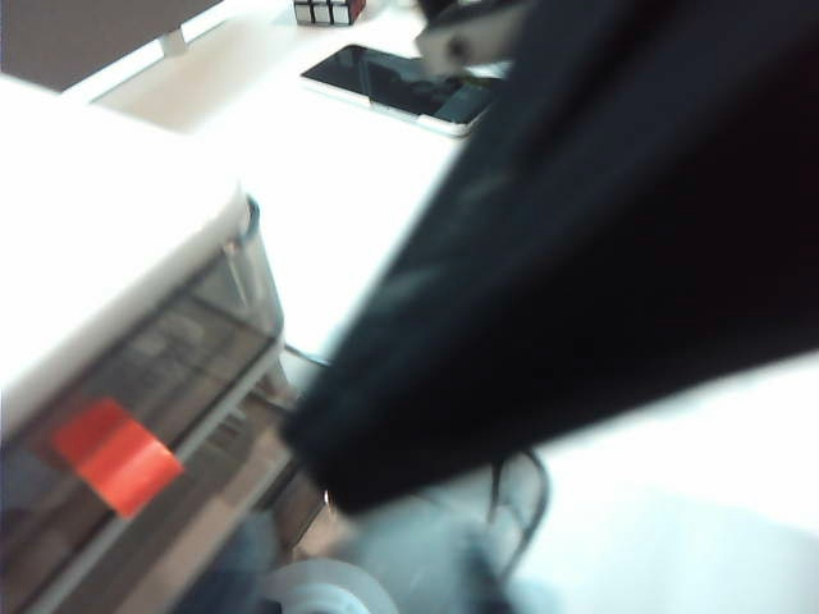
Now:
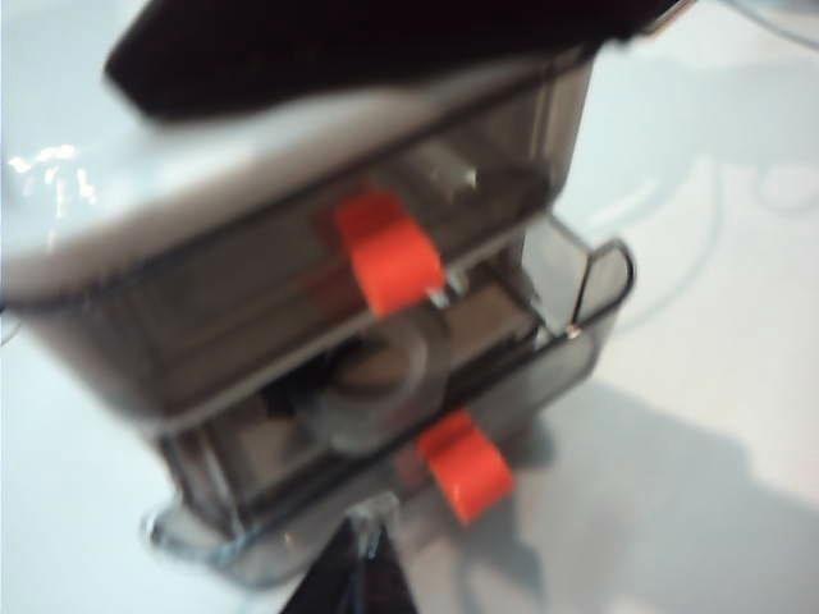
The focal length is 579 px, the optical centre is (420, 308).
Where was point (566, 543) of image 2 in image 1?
out of view
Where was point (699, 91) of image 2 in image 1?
hidden
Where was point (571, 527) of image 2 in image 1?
out of view
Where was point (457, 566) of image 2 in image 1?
out of view
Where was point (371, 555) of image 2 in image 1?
on the gripper
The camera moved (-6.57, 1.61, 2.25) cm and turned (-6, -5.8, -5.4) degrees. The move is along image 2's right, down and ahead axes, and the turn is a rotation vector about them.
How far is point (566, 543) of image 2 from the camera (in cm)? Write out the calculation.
Same point in image 1: out of view, so can't triangulate
Depth ~ 20.7 cm
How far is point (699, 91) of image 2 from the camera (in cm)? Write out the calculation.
Same point in image 1: hidden, so can't triangulate
Depth ~ 35.9 cm
